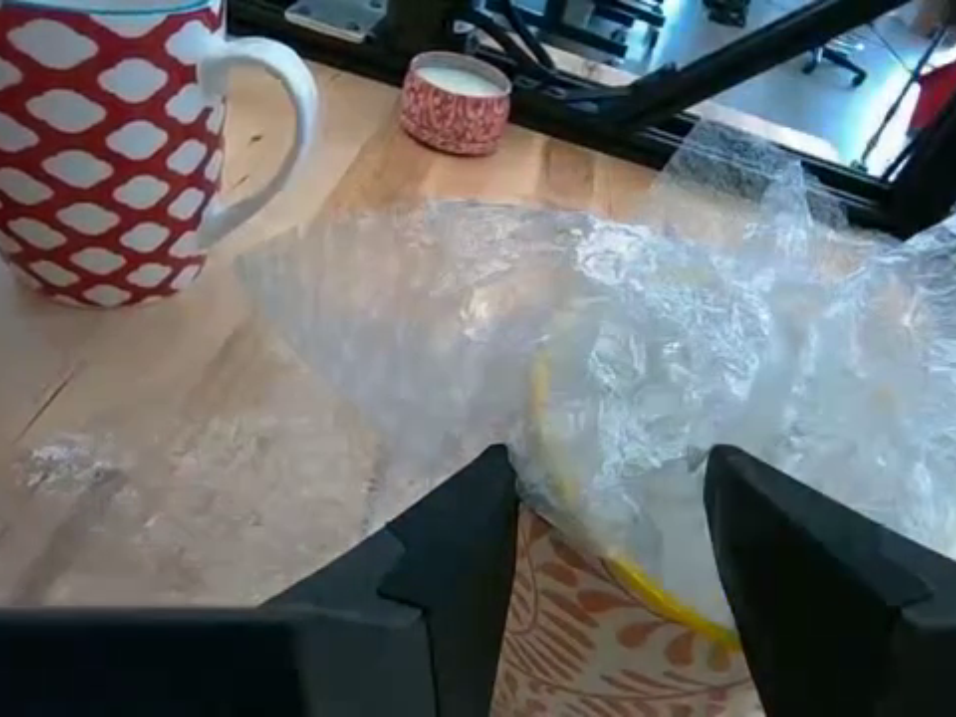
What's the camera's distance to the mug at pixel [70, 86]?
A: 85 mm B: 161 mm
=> B
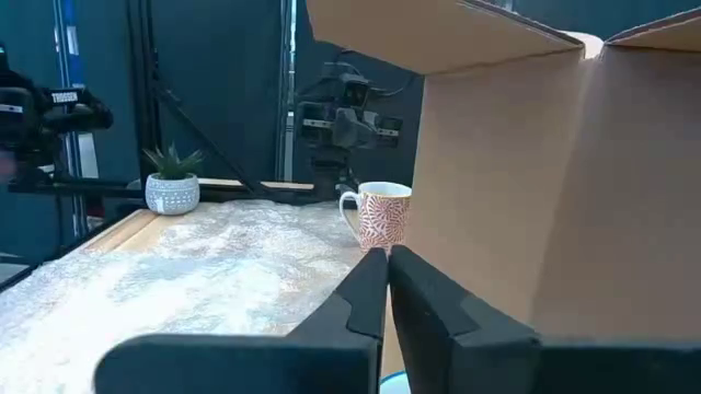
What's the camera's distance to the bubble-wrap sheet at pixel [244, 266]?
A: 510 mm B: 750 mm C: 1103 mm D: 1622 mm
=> A
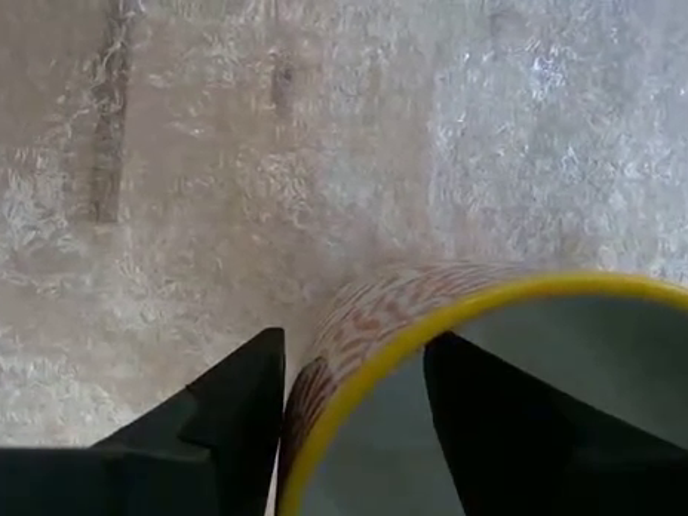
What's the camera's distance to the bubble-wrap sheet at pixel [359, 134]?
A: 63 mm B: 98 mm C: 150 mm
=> C
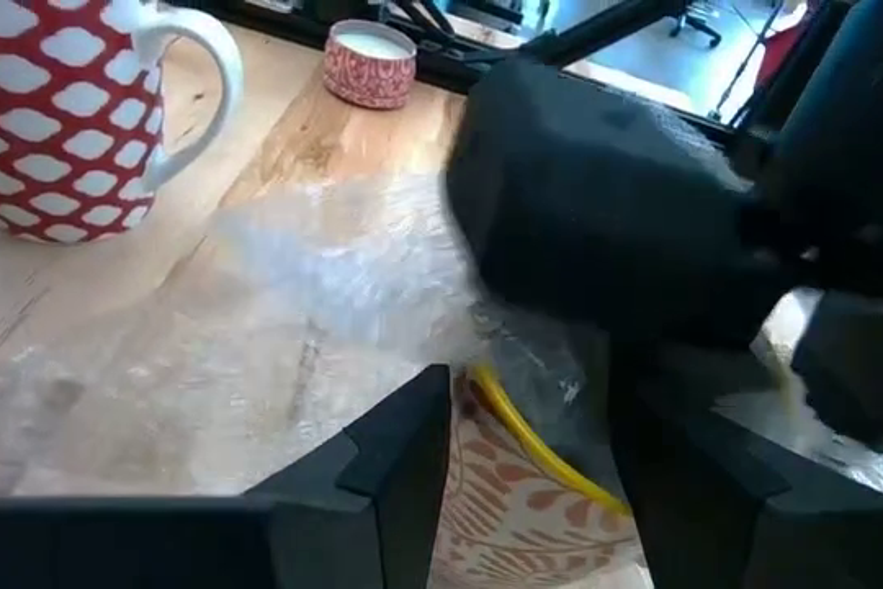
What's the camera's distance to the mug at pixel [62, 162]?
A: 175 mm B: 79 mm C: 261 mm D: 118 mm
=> A
